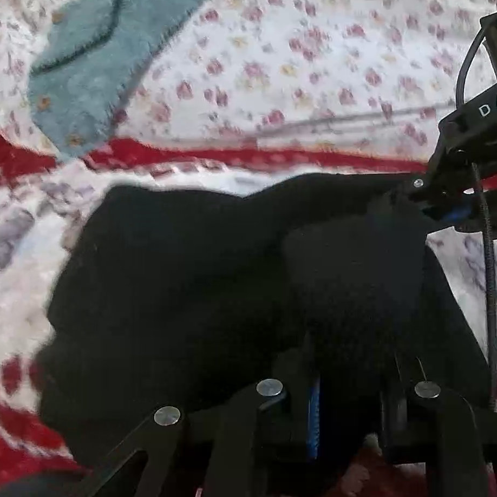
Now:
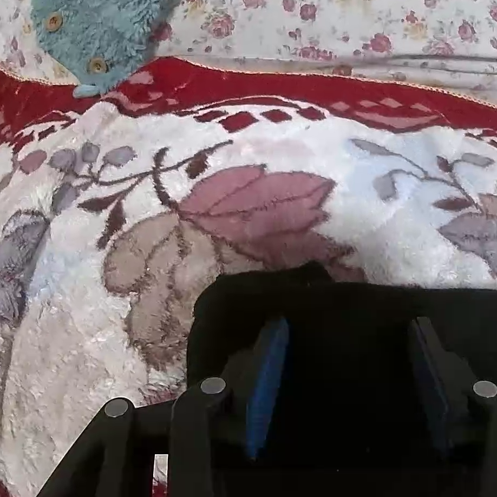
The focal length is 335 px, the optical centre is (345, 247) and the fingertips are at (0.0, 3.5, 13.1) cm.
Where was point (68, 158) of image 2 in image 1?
[51, 187]
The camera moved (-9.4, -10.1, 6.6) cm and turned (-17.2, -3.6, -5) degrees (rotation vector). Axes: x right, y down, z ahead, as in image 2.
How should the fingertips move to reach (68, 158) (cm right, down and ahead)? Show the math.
Match in image 1: (51, 187)
Lens distortion: too large to triangulate
Depth by eye ≈ 16.9 cm
Right of the camera ≈ -19.5 cm
Down from the camera ≈ -6.3 cm
Offset = (right, down, depth) - fingertips = (-19.5, -6.3, 16.9) - (0.0, 3.5, 13.1) = (-19.5, -9.8, 3.8) cm
Between the fingers? no
